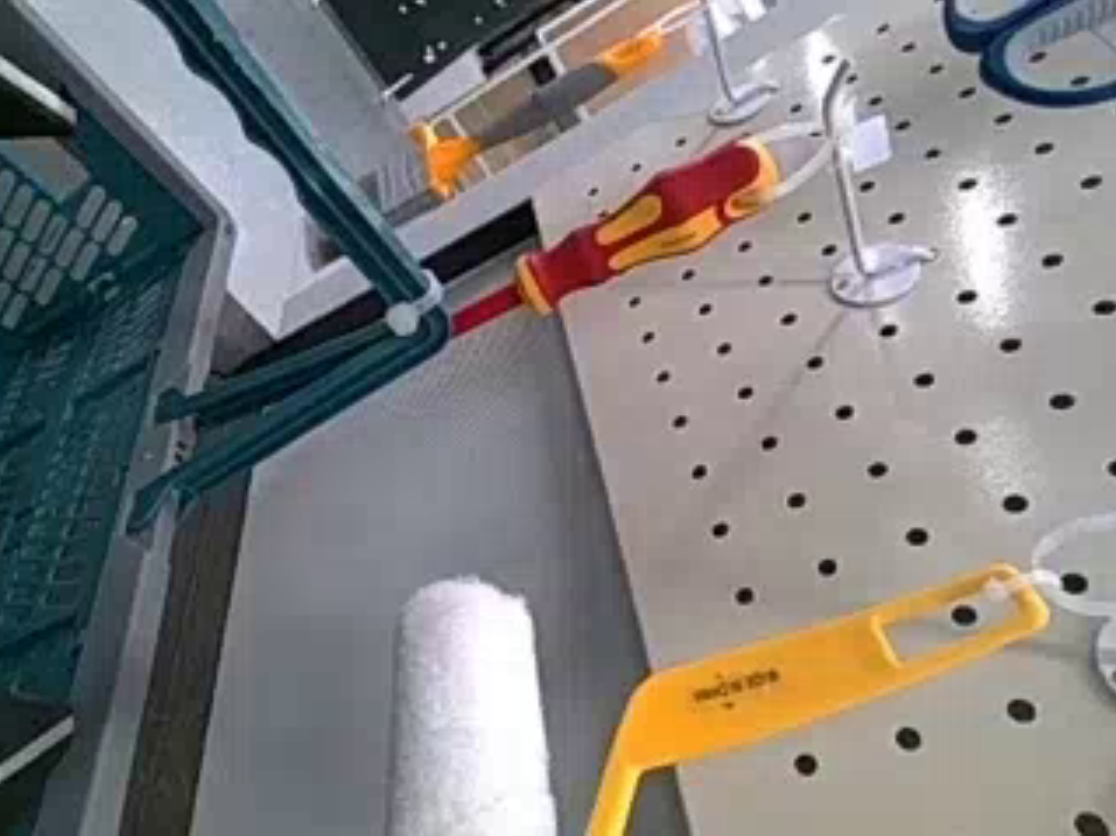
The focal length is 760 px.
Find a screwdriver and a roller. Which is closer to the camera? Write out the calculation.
Screwdriver: at (631, 236), depth ~ 28.1 cm
Roller: at (474, 715), depth ~ 19.2 cm
Depths: 19.2 < 28.1
Closer: roller
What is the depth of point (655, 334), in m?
0.366
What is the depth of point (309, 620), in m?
0.425
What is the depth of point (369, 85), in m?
4.501
